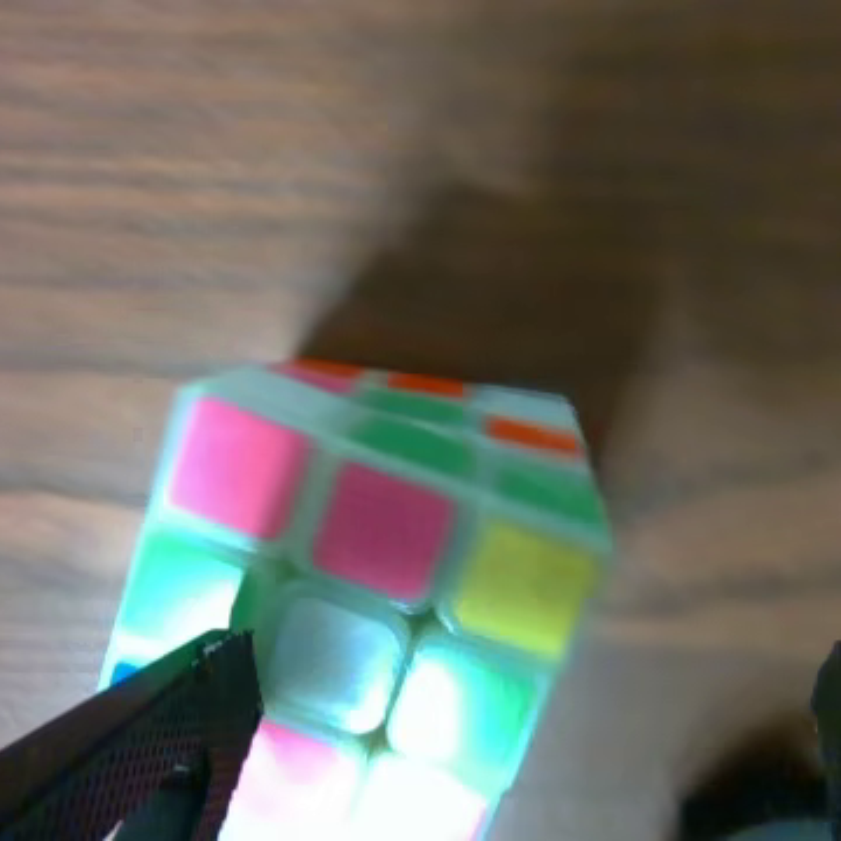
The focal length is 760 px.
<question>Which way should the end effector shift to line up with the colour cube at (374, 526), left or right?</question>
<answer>Left, that's it.</answer>
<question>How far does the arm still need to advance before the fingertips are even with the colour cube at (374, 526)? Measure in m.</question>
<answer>Roughly 0.011 m.</answer>
